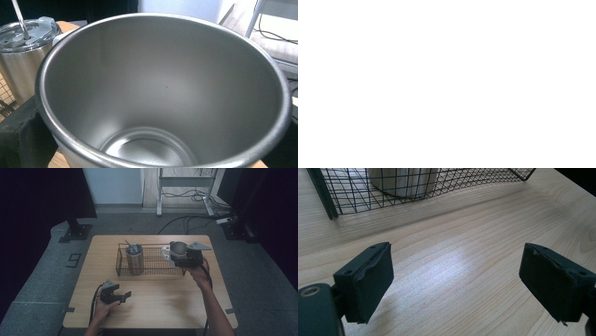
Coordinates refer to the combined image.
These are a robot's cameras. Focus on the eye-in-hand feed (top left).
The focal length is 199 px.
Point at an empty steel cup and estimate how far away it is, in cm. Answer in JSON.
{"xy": [165, 107], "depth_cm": 13.7}
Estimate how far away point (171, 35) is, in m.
0.11
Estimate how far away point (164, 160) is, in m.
0.13
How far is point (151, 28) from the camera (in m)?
0.11
